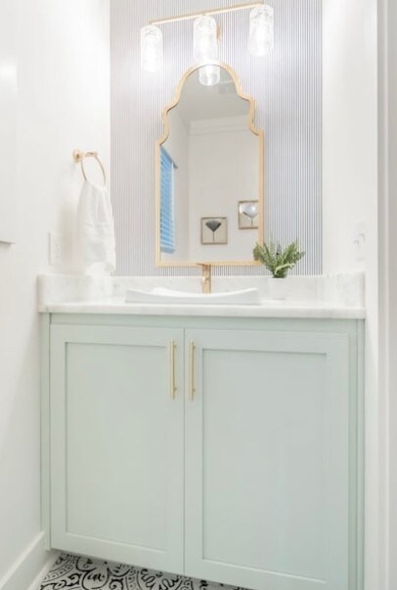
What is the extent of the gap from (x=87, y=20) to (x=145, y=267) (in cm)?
116

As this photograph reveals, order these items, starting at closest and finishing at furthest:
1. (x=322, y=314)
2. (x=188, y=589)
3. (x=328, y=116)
(x=322, y=314) → (x=188, y=589) → (x=328, y=116)

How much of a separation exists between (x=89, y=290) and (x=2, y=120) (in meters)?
0.72

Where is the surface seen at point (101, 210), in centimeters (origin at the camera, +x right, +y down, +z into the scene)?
(-41, -35, 150)

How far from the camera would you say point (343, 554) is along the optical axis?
107 cm

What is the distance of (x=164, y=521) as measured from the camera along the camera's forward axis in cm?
119

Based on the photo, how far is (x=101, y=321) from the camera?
1224mm

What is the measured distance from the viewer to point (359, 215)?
1116mm

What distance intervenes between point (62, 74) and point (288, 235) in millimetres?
1177

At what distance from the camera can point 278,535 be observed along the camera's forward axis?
1.12 metres

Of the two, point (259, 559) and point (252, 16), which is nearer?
point (259, 559)

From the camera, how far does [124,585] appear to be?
1245 millimetres

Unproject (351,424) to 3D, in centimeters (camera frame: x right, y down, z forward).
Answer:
(43, 36, 105)

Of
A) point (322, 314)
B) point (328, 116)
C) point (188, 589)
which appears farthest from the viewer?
point (328, 116)

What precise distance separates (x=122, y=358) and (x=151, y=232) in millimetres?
820

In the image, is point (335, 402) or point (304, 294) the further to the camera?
point (304, 294)

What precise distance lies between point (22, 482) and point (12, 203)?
35.3 inches

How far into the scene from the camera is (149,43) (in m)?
1.71

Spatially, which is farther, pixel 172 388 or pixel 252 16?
pixel 252 16

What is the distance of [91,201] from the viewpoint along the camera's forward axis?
1.47 meters

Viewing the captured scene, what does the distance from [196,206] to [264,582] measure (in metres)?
1.44

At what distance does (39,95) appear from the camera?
4.17ft

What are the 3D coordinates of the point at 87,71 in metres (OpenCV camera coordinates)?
(-0.51, -1.02, 1.61)
